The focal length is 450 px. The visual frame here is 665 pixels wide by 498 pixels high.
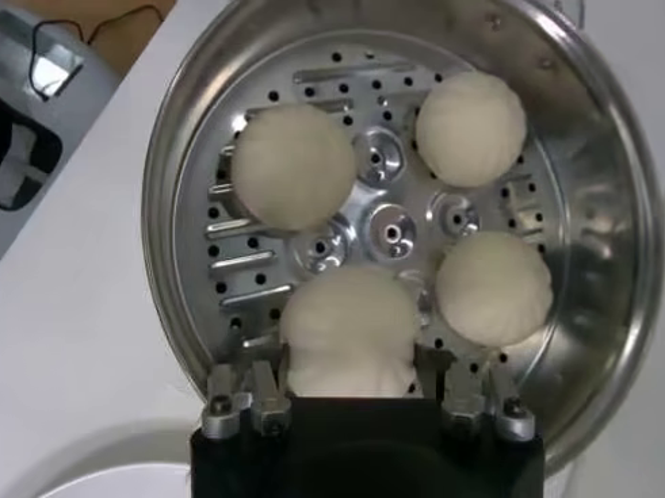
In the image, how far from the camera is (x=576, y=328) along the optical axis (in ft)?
1.00

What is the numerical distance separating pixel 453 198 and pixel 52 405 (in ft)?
1.19

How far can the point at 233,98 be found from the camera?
28.0 cm

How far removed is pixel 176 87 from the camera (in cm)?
21.2

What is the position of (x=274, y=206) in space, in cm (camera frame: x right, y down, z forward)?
(-3.5, -2.5, 26.7)

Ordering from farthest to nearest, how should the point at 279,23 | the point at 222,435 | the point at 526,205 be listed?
the point at 526,205, the point at 279,23, the point at 222,435

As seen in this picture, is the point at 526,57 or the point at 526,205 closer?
the point at 526,57

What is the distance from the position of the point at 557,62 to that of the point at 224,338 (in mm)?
277

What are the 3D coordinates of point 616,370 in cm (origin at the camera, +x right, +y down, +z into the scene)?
(17.3, 7.4, 27.1)

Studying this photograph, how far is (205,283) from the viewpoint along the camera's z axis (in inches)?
10.52

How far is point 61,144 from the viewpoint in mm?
867

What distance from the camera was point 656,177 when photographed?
0.28m

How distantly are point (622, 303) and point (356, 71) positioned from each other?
0.764 feet

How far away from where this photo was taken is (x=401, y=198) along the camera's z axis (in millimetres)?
312

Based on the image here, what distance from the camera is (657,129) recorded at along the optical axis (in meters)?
0.58

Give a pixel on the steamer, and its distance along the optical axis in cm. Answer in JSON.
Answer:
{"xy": [611, 176], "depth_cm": 29.8}

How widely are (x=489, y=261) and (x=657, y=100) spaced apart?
47.9 cm

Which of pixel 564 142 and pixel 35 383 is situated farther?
pixel 35 383
